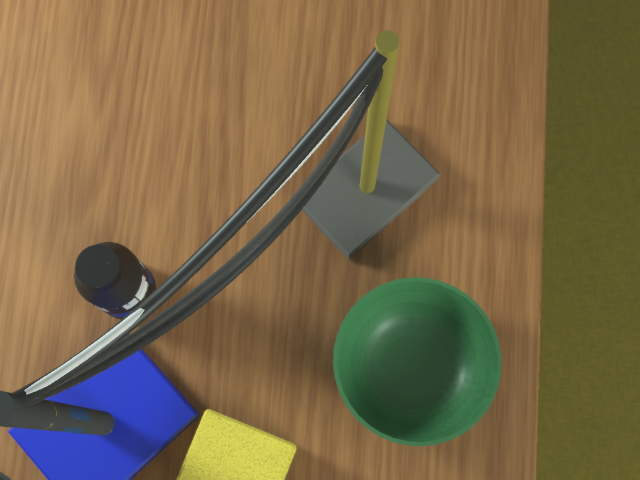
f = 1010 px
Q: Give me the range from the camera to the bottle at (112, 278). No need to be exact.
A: 27 inches from the camera.
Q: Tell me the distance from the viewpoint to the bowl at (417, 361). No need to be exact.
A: The camera is 30 inches from the bowl at (417, 361).
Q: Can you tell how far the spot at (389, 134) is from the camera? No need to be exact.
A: 31 inches, roughly.
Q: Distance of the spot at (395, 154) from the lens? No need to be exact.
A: The camera is 31 inches from the spot at (395, 154).
